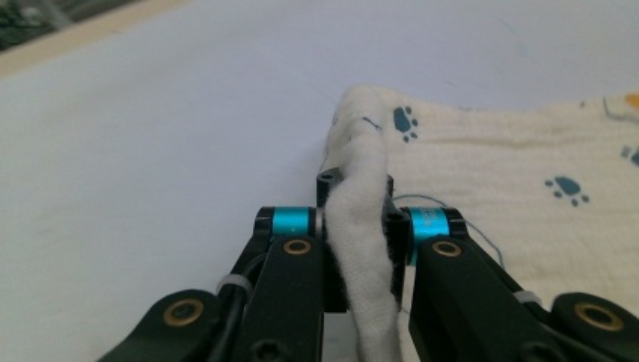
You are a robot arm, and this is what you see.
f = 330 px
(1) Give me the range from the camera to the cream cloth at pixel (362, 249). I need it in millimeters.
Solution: 83 mm
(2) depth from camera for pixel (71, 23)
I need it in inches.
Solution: 52.0 in
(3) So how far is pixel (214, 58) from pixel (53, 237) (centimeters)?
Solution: 13.5 cm
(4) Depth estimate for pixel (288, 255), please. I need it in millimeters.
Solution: 69 mm
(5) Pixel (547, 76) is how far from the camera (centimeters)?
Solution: 18.9 cm
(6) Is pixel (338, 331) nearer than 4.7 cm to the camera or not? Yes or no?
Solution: no
